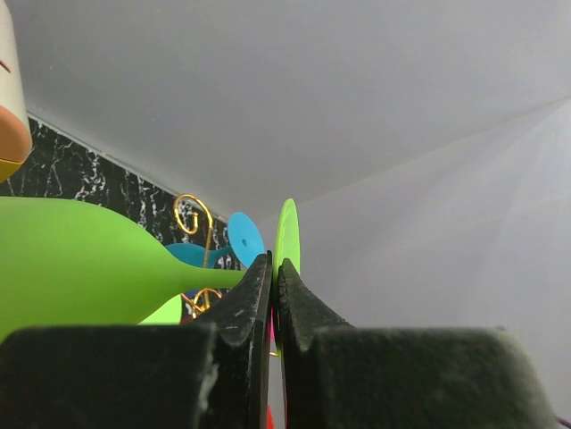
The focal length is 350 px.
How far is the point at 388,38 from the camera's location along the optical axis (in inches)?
25.64

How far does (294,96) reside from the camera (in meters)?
0.740

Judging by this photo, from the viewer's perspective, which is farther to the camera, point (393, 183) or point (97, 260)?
point (393, 183)

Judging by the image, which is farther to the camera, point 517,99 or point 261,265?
point 517,99

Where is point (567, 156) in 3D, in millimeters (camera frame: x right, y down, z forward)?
(652, -135, 779)

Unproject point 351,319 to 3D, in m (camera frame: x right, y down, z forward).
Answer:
(0.184, 0.262, 0.893)

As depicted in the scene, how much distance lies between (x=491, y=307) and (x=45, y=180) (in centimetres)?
90.6

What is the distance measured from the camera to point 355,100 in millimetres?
773

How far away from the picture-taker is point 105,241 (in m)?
0.156

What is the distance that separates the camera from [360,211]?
99.8cm

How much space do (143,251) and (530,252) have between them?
0.833m

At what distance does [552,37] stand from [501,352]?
0.925 meters

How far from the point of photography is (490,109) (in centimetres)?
85.0

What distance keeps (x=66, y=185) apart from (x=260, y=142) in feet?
1.391

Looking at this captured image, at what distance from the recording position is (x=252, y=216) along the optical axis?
114.4cm

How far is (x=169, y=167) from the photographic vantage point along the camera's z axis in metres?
0.868

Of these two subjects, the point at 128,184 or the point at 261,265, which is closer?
the point at 261,265

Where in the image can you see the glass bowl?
(80,263)
